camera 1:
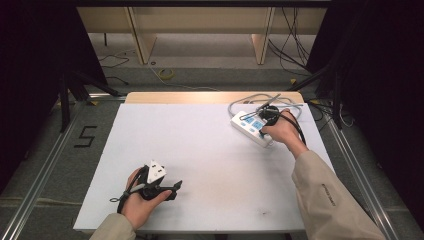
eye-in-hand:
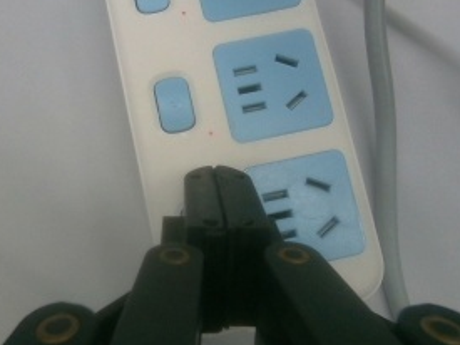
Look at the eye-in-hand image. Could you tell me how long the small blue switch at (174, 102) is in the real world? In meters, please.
about 0.018 m

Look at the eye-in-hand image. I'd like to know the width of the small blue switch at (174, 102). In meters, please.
about 0.011 m

